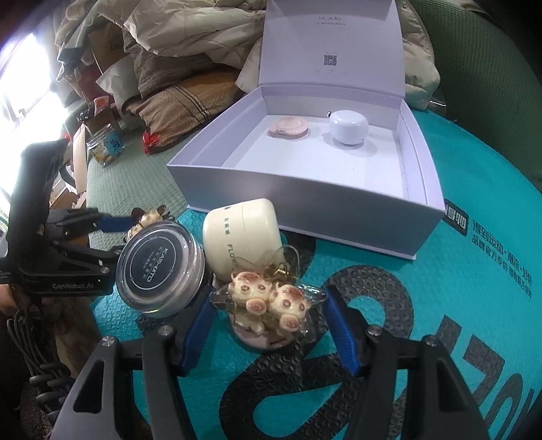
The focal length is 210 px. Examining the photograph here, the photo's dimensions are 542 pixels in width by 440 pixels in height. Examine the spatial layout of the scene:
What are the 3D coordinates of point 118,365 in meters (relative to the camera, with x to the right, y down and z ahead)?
(-0.055, 0.048, 0.049)

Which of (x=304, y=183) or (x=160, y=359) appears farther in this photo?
(x=304, y=183)

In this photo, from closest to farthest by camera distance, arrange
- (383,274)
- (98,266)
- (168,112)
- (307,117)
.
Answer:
1. (98,266)
2. (383,274)
3. (307,117)
4. (168,112)

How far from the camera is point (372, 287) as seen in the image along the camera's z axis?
0.445ft

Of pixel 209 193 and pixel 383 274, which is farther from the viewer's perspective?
pixel 209 193

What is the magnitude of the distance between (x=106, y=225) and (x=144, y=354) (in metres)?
0.17

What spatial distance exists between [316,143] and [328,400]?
0.844 feet

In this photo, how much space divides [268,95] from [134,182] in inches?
9.88

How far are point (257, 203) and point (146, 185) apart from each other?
8.75 inches

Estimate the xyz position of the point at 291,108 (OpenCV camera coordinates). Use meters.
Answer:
(0.035, -0.195, 0.278)

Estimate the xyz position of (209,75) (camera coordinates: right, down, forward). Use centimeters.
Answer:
(-11.8, -31.7, 31.5)

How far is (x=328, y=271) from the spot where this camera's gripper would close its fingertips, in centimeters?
4.8

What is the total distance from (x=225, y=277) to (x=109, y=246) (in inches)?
7.58

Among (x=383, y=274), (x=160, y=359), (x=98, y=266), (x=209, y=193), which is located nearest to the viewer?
(x=160, y=359)

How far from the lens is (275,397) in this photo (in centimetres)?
10.5

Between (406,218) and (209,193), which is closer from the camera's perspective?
(406,218)

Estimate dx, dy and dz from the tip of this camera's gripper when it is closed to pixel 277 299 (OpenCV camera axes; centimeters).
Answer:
(0.3, -0.7, -3.9)

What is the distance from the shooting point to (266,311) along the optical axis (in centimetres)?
9.0

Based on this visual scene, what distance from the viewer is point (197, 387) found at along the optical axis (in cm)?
11.2

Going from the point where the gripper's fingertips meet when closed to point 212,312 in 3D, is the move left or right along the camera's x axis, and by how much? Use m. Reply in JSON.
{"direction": "left", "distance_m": 0.031}

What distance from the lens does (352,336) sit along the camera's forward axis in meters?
0.07

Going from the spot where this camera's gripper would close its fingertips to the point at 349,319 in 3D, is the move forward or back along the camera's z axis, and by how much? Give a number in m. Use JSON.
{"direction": "back", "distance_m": 0.048}

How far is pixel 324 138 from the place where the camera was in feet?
0.78

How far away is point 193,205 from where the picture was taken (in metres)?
0.20

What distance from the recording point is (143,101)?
33.5 cm

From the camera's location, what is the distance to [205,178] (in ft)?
0.51
